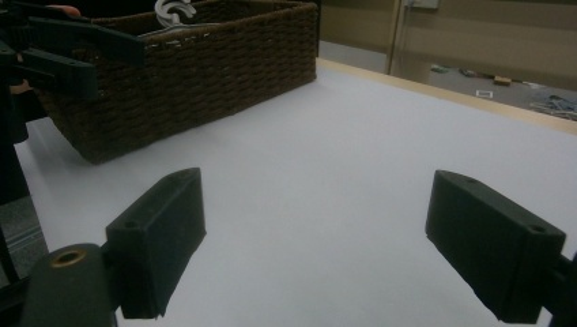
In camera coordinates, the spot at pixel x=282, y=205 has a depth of 11 in.
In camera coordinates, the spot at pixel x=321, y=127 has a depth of 16 in.
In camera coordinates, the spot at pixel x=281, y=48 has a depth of 18 in.
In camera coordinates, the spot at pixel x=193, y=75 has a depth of 15 in.
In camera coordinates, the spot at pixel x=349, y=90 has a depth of 19 in.
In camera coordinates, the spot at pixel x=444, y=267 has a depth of 9 in.
